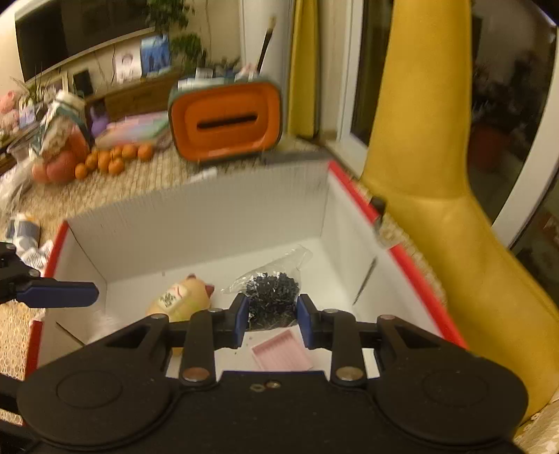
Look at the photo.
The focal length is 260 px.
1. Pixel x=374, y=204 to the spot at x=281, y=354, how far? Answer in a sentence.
From pixel x=374, y=204 to the spot at x=281, y=354 it is 18.5cm.
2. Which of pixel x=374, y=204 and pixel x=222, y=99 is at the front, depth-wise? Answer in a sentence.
Comparing pixel x=374, y=204 with pixel x=222, y=99, the nearer to the camera is pixel x=374, y=204.
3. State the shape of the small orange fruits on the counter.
Round
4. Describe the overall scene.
A black gripper reaches over a white, red-edged bin on a speckled countertop, with a clear bag of dark contents between its jaws. A few other items lie in the bin, and small orange fruits and assorted objects sit on the counter behind it. Yellow material hangs down on the right, near glass-paned doors or windows.
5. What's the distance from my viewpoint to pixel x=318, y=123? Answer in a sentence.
In camera coordinates, pixel x=318, y=123 has a depth of 151.1cm.
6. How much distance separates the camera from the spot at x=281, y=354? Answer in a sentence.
From where the picture was taken, the spot at x=281, y=354 is about 21.5cm away.
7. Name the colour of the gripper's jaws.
Black
